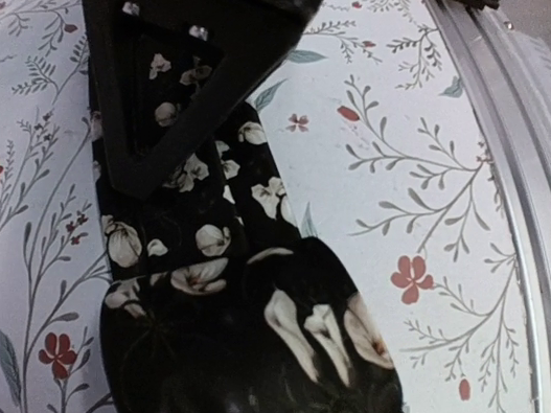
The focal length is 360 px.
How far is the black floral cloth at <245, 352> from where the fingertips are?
~36 millimeters
